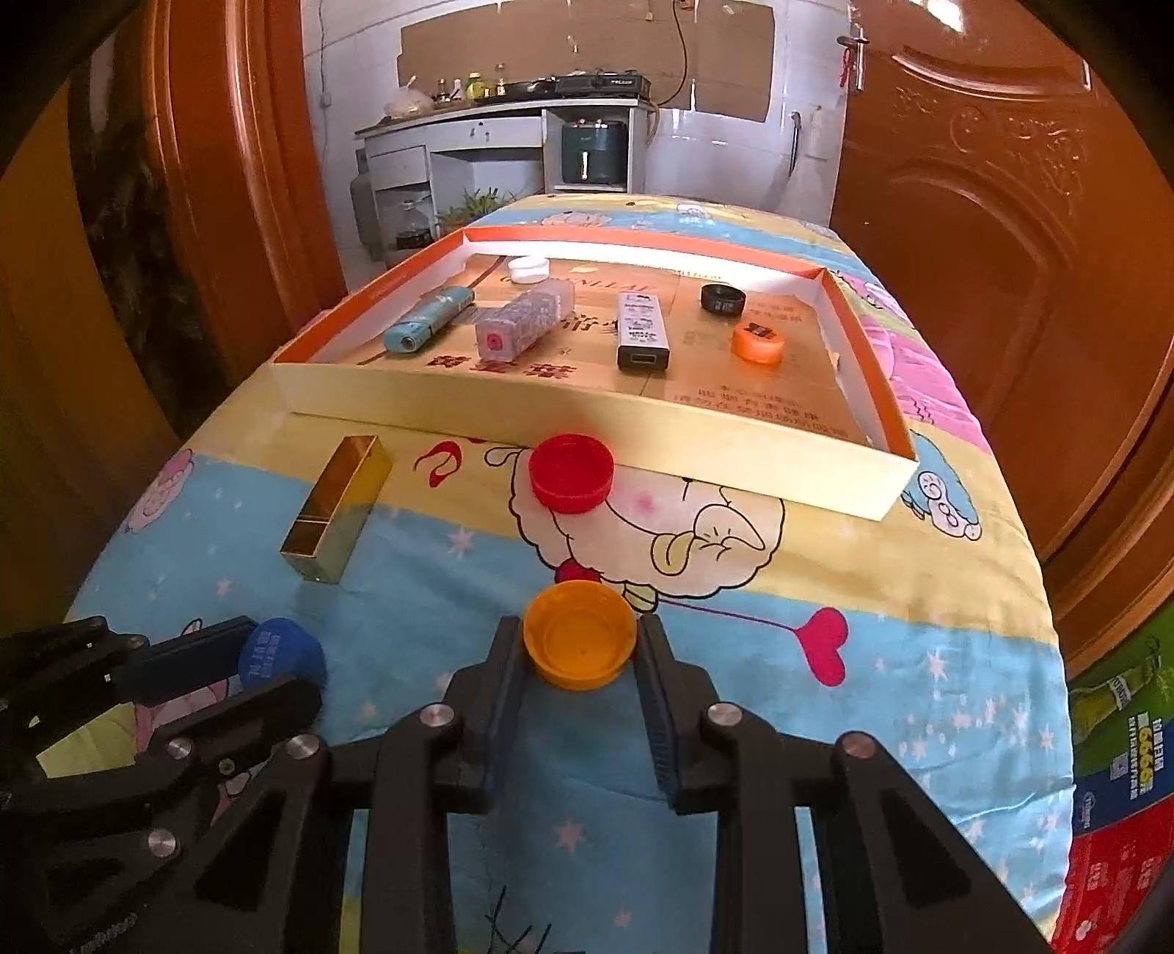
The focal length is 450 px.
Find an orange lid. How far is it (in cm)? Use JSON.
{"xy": [580, 627], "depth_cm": 12.1}
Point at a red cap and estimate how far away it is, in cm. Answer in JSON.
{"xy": [572, 468], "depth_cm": 16.4}
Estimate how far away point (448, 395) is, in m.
0.172
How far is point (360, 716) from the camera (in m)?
0.113
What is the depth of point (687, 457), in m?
0.163
